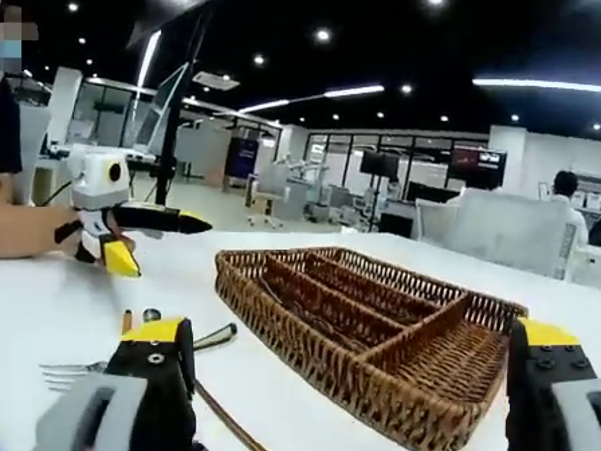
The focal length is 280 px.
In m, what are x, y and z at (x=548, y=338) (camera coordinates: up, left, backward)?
(-0.045, -0.086, -0.067)

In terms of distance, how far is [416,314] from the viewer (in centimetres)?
29.8

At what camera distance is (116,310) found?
221 millimetres

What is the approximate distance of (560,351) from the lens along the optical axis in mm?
58

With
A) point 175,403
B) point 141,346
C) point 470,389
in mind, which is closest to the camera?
point 175,403

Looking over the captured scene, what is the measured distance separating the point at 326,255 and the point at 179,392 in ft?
1.151

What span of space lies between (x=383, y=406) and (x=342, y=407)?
0.039m

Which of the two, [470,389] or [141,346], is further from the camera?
[470,389]

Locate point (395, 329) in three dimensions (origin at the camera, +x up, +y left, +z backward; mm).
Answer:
(-103, -88, -252)

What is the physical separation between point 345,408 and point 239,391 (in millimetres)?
82

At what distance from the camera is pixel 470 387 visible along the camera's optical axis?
19.7cm

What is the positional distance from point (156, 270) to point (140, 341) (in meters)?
0.246

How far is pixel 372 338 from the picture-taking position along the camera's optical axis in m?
0.268

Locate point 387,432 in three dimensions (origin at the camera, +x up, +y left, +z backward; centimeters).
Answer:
(-15.7, -5.5, -16.2)

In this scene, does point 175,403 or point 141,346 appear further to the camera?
point 141,346

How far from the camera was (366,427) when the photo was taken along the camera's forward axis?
0.171 m

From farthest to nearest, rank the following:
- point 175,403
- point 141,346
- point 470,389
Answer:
point 470,389
point 141,346
point 175,403

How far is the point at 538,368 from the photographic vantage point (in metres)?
0.055

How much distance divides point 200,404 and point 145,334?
10.9 centimetres

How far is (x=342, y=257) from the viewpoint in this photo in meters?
0.429

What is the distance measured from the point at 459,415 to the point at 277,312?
0.169 metres

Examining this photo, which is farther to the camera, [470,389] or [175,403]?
[470,389]

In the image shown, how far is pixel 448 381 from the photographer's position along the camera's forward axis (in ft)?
0.681
